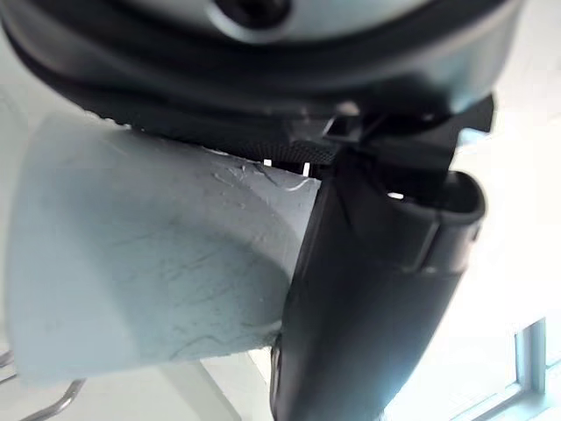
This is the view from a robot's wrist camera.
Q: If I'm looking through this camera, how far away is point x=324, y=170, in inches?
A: 3.8
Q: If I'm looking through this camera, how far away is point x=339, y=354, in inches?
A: 2.4
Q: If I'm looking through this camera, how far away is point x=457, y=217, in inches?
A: 1.8
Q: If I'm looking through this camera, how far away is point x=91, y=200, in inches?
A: 2.7
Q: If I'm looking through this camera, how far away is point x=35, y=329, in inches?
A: 2.5
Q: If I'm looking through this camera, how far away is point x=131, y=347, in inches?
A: 2.8
